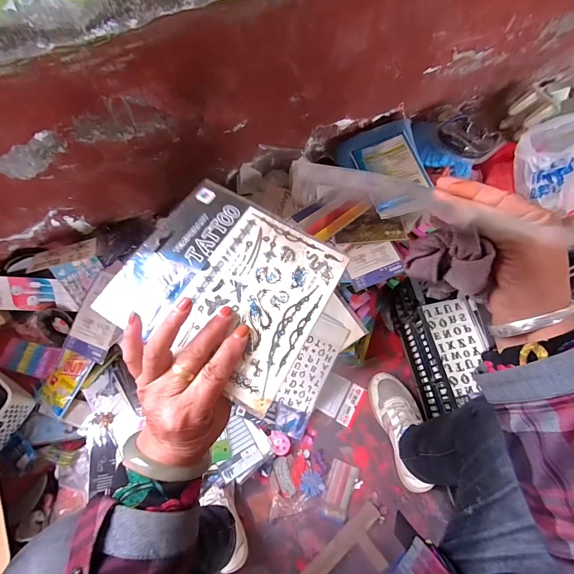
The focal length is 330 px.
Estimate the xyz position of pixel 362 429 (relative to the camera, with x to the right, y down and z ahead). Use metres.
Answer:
(0.172, 0.325, 0.744)

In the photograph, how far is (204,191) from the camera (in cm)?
33.1

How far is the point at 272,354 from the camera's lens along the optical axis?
26.3cm

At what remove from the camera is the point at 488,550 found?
0.340 meters

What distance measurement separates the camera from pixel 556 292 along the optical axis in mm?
255

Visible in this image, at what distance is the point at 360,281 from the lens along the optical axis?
72.4 centimetres

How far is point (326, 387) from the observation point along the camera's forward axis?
770mm

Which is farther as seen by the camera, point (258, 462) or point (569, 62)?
point (569, 62)

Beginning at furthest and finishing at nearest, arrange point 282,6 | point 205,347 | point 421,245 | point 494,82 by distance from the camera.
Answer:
point 494,82, point 282,6, point 421,245, point 205,347

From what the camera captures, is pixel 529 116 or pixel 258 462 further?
pixel 529 116

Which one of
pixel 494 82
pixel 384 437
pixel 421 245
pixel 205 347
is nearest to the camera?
pixel 205 347

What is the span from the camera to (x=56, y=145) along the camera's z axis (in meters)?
0.607

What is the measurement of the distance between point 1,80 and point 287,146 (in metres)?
0.572

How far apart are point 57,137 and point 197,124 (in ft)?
0.856

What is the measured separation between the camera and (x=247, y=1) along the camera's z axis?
1.778ft

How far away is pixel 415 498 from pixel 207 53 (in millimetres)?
971

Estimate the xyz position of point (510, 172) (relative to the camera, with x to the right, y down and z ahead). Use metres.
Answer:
(0.661, -0.339, 0.965)

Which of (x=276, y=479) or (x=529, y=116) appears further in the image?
(x=529, y=116)

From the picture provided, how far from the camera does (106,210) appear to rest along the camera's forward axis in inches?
31.03

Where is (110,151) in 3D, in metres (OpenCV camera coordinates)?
(-0.359, -0.277, 0.664)

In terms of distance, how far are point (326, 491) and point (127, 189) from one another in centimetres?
81.4

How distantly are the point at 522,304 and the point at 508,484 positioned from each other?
0.663 feet

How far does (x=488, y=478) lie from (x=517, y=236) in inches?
10.68
